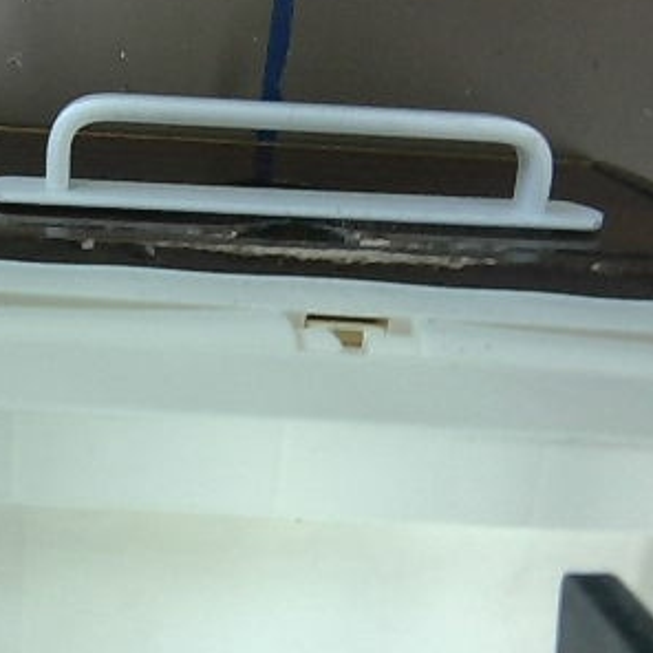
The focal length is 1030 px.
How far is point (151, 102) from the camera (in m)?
0.326
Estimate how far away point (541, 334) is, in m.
0.270
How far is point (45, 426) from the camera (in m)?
0.203
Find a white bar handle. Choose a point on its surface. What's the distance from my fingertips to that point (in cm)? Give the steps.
Where the fingertips would meet: pixel (255, 585), depth: about 15.9 cm
White bar handle: pixel (528, 206), depth: about 34.1 cm
Ahead = object depth - fingertip depth = 34.1 - 15.9 = 18.2 cm
Right of the fingertips: about 10.3 cm
Down from the fingertips: about -8.1 cm
Total distance = sqrt(ahead^2 + right^2 + down^2) = sqrt(18.2^2 + 10.3^2 + (-8.1)^2) = 22.4 cm
